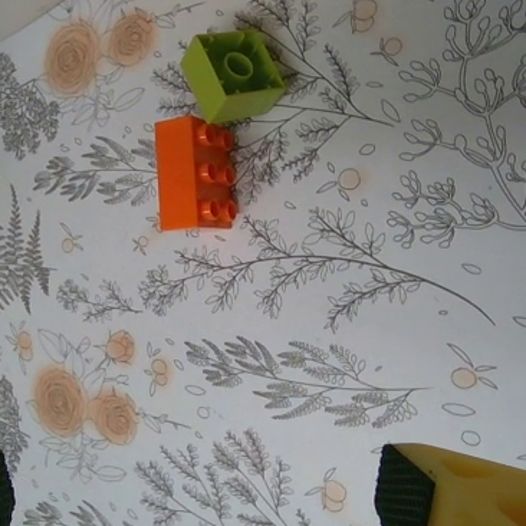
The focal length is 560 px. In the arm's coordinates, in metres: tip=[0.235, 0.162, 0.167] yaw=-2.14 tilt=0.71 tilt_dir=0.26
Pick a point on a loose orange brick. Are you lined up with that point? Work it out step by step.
Loose orange brick: at (196, 173)
Where the gripper would land if lowered straight down: (398, 351)
Error right in the picture ≈ -0.073 m
Error up in the picture ≈ 0.075 m
Picture right, in the arm's axes = (cos(yaw), sin(yaw)) = (cos(-2.14), sin(-2.14)) = (-0.539, -0.842)
Picture up, in the arm's axes = (-sin(yaw), cos(yaw)) = (0.842, -0.539)
Move = error right × picture right + error up × picture up = -0.073 × (-0.539, -0.842) + 0.075 × (0.842, -0.539) = (0.102, 0.021) m
Goal = tip + move = (0.235, 0.162) + (0.102, 0.021) = (0.337, 0.183) m
Distance to move = √(0.102² + 0.021²) = 0.104 m
Lined up (within 0.02 m)? 0.104 ≥ 0.02, so no
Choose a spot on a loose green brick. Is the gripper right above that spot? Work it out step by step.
Loose green brick: at (233, 75)
Where the gripper would land if lowered straight down: (398, 351)
Error right in the picture ≈ -0.056 m
Error up in the picture ≈ 0.114 m
Picture right, in the arm's axes = (cos(yaw), sin(yaw)) = (cos(-2.14), sin(-2.14)) = (-0.539, -0.842)
Picture up, in the arm's axes = (-sin(yaw), cos(yaw)) = (0.842, -0.539)
Move = error right × picture right + error up × picture up = -0.056 × (-0.539, -0.842) + 0.114 × (0.842, -0.539) = (0.126, -0.014) m
Goal = tip + move = (0.235, 0.162) + (0.126, -0.014) = (0.361, 0.148) m
Distance to move = √(0.126² + (-0.014)²) = 0.127 m
Lined up (within 0.02 m)? 0.127 ≥ 0.02, so no
